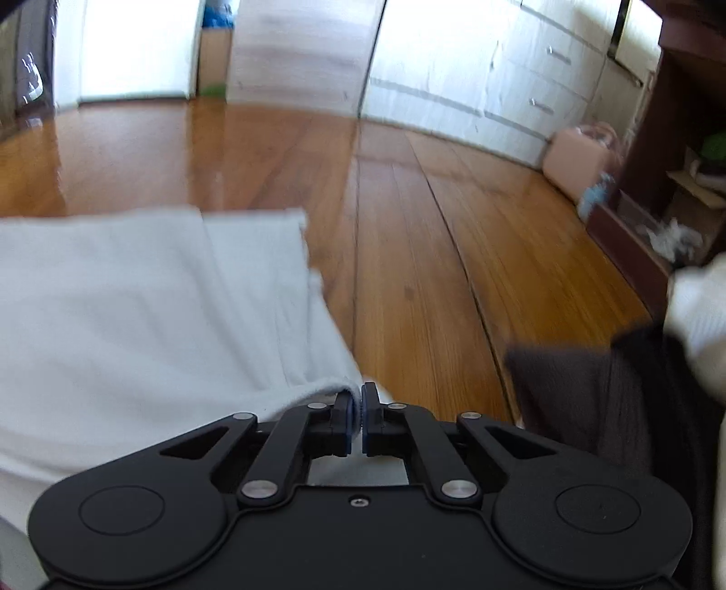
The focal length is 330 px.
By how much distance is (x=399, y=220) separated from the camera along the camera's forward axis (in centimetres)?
45.6

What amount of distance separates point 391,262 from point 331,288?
3.54 inches

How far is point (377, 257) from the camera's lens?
1.237 feet

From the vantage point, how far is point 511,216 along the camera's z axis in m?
0.584

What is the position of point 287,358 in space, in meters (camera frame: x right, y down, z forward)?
(-0.046, 0.028, 0.226)

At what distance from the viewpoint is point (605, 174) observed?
69.8cm

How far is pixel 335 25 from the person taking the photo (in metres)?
0.773

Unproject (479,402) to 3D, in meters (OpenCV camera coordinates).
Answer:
(0.100, 0.069, 0.258)

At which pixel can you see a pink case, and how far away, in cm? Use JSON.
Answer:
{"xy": [576, 154], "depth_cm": 81.0}

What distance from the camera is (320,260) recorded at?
35.1 centimetres

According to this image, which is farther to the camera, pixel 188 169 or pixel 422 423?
pixel 188 169

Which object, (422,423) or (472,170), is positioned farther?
(472,170)

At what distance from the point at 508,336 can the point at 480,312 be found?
0.134 ft

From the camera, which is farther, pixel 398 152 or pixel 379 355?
pixel 398 152

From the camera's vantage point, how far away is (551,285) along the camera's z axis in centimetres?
42.5

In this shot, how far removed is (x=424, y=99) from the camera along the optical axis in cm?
94.4

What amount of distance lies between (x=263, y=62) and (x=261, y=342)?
1.063m

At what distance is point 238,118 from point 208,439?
0.908 m
